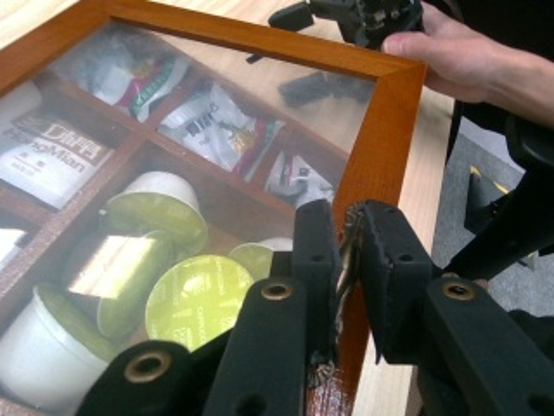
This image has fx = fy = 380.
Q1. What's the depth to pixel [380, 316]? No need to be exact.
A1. Its depth is about 8 cm.

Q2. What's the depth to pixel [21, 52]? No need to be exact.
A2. Its depth is about 21 cm.

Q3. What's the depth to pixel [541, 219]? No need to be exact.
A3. Its depth is about 40 cm.

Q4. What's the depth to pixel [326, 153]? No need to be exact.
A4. Its depth is about 19 cm.

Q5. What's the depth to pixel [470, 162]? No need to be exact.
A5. Its depth is about 162 cm.

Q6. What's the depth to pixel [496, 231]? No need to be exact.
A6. Its depth is about 45 cm.

